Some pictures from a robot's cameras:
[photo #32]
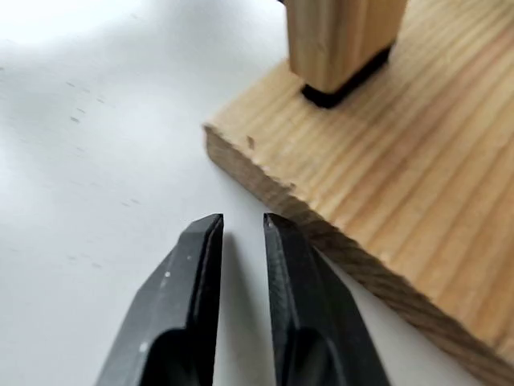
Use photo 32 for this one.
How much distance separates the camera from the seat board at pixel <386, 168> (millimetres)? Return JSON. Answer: {"answer_mm": 90}
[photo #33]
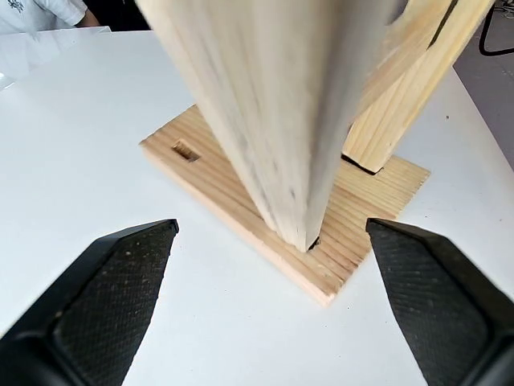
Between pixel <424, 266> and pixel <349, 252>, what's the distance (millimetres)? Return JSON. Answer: {"answer_mm": 113}
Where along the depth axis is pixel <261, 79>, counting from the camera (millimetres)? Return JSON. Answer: {"answer_mm": 69}
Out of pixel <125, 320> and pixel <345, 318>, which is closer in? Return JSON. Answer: {"answer": "pixel <125, 320>"}
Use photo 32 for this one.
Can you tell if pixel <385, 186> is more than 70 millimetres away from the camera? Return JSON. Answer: {"answer": true}
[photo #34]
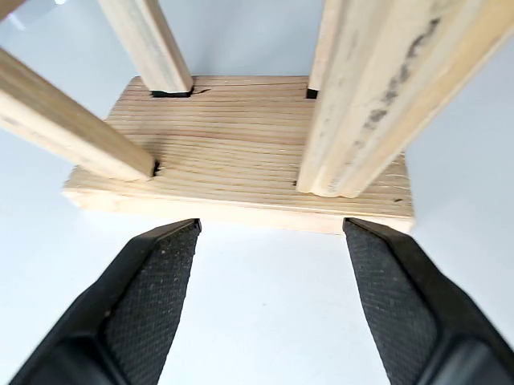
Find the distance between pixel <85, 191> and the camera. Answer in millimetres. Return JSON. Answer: {"answer_mm": 179}
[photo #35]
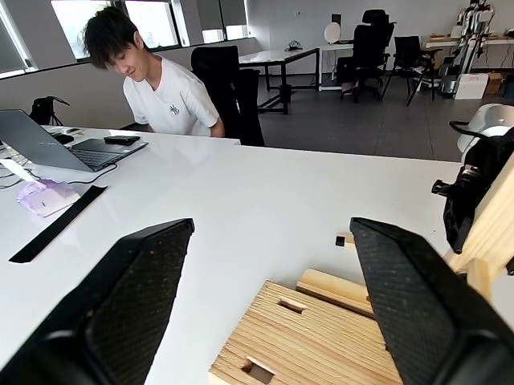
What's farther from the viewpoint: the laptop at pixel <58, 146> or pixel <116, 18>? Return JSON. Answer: {"answer": "pixel <116, 18>"}
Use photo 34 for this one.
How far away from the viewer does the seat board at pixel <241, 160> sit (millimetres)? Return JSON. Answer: {"answer_mm": 176}
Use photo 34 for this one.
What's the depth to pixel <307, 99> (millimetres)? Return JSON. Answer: {"answer_mm": 201}
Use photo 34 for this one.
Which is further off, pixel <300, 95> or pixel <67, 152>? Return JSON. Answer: {"answer": "pixel <300, 95>"}
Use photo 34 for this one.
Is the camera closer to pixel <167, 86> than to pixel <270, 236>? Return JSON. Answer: {"answer": false}
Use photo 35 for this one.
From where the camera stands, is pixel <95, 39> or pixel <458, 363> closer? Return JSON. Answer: {"answer": "pixel <458, 363>"}
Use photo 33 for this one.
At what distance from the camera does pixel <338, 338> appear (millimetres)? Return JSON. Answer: {"answer_mm": 163}
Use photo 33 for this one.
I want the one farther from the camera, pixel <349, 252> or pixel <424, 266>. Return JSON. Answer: {"answer": "pixel <349, 252>"}
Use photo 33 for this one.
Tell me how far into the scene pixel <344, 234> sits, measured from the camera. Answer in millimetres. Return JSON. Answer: {"answer_mm": 185}
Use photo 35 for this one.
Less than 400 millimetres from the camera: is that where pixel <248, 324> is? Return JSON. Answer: {"answer": true}
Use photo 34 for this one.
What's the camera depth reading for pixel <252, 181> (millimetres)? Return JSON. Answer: {"answer_mm": 167}
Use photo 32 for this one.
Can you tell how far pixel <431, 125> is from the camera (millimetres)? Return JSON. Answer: {"answer_mm": 97}
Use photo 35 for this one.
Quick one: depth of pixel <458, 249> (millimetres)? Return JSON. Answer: {"answer_mm": 215}
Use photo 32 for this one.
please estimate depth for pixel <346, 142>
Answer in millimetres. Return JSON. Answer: {"answer_mm": 95}
